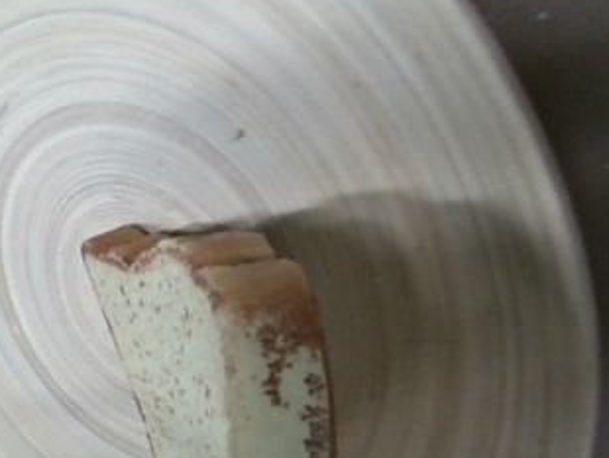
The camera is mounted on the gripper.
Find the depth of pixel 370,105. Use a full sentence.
Looking through the camera, pixel 370,105 is about 0.184 m away.

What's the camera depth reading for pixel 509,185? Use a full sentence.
Pixel 509,185 appears at a camera distance of 0.166 m.

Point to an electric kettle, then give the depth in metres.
I don't see an electric kettle.

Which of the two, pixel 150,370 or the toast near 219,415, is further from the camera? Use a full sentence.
Of the pair pixel 150,370 and the toast near 219,415, the one farther out is pixel 150,370.

